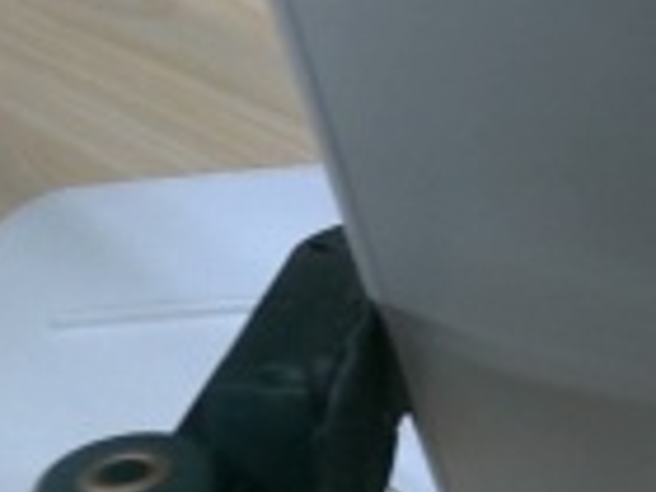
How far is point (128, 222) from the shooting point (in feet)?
0.729

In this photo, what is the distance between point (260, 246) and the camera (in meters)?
0.207

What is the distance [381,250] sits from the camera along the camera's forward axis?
77 millimetres

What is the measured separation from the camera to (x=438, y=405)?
0.299 ft

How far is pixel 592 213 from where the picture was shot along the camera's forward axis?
0.236 ft

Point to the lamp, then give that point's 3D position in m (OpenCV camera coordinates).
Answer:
(574, 86), at (0.016, -0.010, 0.064)

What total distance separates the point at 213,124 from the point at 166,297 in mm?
67

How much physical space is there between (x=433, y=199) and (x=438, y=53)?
13mm

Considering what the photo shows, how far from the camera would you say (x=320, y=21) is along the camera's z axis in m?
0.064

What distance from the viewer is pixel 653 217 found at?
0.071 metres

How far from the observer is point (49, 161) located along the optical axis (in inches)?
10.41

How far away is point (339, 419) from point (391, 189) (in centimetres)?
1.6

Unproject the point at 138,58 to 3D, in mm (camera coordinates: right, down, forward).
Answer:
(-48, -50, 285)

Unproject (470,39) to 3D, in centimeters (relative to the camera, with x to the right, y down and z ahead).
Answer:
(0.9, -1.3, 6.3)

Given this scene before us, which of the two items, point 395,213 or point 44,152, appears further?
point 44,152

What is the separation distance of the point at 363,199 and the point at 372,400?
0.057ft

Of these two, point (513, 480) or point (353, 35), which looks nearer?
point (353, 35)

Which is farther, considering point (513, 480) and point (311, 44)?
point (513, 480)
